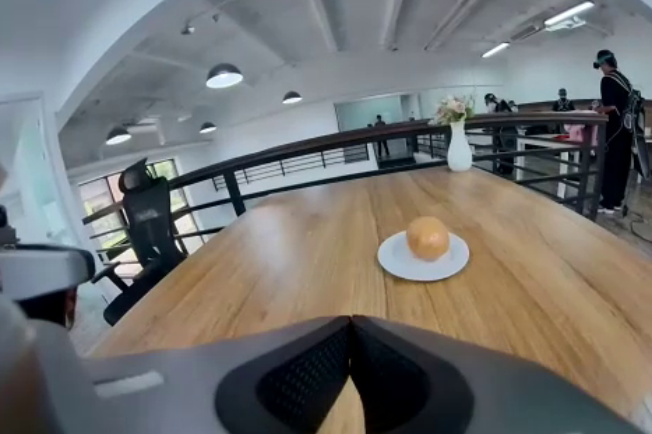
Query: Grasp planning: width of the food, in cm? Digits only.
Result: 6.5
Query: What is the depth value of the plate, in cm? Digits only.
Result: 34.2
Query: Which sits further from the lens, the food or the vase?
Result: vase
